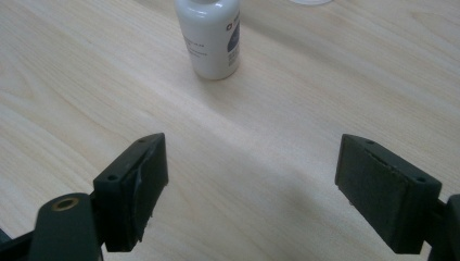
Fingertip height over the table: 2.2 cm.
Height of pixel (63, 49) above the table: 0.0 cm.
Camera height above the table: 13.1 cm.
